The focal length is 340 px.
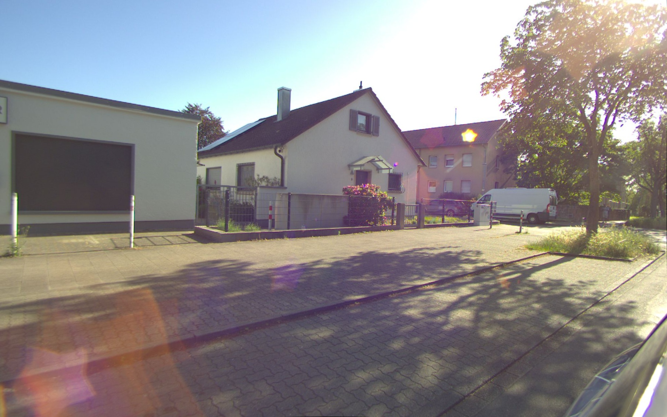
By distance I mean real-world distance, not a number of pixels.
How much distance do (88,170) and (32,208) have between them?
1497mm

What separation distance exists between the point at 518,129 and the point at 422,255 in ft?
24.1

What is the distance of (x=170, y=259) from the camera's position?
6581mm

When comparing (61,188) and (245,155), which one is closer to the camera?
(61,188)

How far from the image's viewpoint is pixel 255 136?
17.0m

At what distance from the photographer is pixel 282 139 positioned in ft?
43.3

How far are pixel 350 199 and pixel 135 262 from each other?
815 cm

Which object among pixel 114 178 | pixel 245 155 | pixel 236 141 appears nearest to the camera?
pixel 114 178

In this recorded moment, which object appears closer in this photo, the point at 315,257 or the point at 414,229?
the point at 315,257

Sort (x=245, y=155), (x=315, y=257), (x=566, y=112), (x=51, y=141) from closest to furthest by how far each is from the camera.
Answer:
1. (x=315, y=257)
2. (x=51, y=141)
3. (x=566, y=112)
4. (x=245, y=155)

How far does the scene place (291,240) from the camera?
31.0 ft

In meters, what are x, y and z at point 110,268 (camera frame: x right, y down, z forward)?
(-3.59, 1.01, 5.66)

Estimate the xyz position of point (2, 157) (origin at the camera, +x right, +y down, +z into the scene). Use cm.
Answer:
(-772, -107, 816)

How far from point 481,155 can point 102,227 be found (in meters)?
34.4

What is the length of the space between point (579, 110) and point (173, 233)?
13.8m

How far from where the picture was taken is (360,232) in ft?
38.7

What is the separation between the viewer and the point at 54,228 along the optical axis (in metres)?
8.86

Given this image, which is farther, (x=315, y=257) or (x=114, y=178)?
(x=114, y=178)

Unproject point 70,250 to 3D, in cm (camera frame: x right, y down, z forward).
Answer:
(-518, 87, 690)

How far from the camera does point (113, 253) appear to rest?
676cm

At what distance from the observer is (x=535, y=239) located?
1202cm

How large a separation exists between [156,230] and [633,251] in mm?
13794

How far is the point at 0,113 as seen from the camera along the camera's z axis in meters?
8.00
